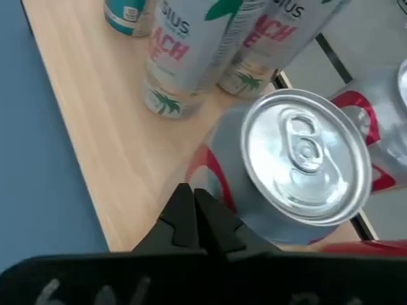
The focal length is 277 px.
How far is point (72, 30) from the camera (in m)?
0.239
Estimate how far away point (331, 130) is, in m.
0.112
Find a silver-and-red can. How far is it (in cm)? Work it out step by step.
Position in the image: (293, 170)
Endpoints: (225, 114), (354, 215)
Size in the image = √((354 - 225)² + (215 - 114)²) = 164 px
Actual size ≈ 6.1 cm
Depth = focal length × actual size / size in the image = 277 × 6.1 / 164 = 10.3 cm
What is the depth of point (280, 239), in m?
0.105
